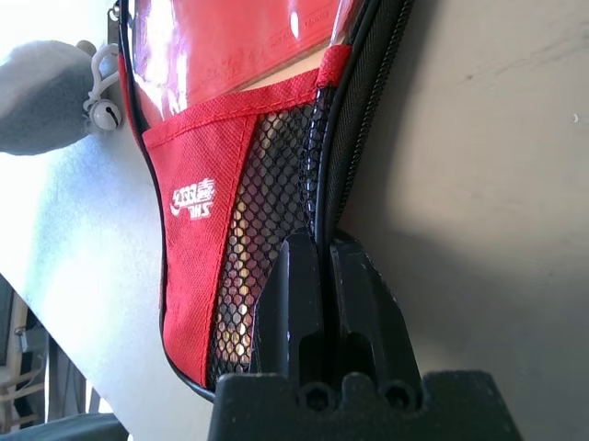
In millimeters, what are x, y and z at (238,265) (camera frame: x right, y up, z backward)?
(-21, -19, -153)

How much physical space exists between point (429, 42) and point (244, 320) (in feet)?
0.400

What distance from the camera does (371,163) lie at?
0.444ft

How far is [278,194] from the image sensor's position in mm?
145

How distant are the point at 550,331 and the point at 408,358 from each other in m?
0.055

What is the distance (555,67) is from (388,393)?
102 millimetres

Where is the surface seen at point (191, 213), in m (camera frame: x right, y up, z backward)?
(-0.047, 0.004, -0.176)

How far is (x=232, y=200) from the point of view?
0.516 feet

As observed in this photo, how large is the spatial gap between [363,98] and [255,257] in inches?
2.89

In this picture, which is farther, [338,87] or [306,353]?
[338,87]

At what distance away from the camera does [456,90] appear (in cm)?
11.8

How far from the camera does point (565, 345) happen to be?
10.1cm

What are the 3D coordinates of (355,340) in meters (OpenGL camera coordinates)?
(0.015, -0.028, -0.083)

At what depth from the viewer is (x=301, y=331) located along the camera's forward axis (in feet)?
0.265

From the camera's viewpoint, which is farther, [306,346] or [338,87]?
[338,87]

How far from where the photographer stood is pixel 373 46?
4.68 inches

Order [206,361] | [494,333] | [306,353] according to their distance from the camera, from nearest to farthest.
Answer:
1. [306,353]
2. [494,333]
3. [206,361]

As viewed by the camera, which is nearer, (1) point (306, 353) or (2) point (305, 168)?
(1) point (306, 353)

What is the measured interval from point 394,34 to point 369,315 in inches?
3.69

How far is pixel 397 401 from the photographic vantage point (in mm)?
65

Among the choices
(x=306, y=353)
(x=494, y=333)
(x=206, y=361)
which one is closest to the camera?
(x=306, y=353)

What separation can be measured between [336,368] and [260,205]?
0.256 ft

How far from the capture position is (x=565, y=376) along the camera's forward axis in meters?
0.100
